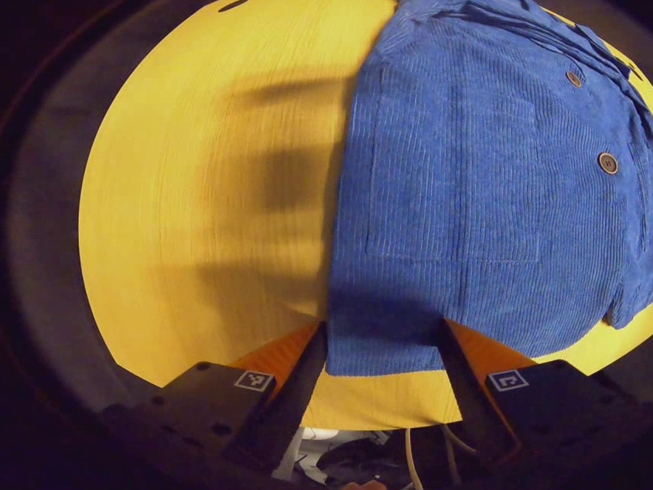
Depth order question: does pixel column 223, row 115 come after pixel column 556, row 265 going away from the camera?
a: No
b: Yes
b
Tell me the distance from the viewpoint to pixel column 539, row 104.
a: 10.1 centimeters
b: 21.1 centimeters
a
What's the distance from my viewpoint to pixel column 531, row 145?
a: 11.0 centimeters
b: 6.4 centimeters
a
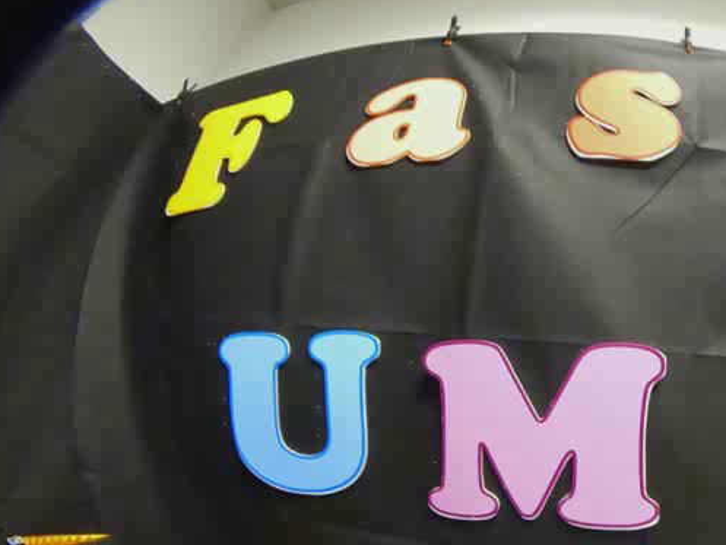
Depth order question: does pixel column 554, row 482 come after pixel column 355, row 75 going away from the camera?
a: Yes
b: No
b
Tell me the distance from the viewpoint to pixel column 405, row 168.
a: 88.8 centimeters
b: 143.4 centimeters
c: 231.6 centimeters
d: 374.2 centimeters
a
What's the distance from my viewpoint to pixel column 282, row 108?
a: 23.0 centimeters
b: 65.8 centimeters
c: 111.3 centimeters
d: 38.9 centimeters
c
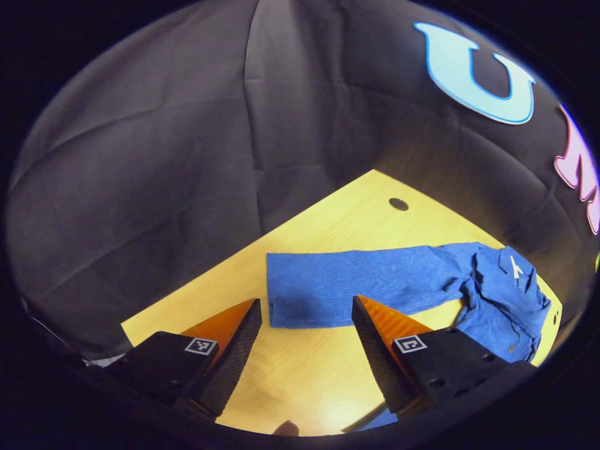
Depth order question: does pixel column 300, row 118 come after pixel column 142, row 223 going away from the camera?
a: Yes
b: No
a
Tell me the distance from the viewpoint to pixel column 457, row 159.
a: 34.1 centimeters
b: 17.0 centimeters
a
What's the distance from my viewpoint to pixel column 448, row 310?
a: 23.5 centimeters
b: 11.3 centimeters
a
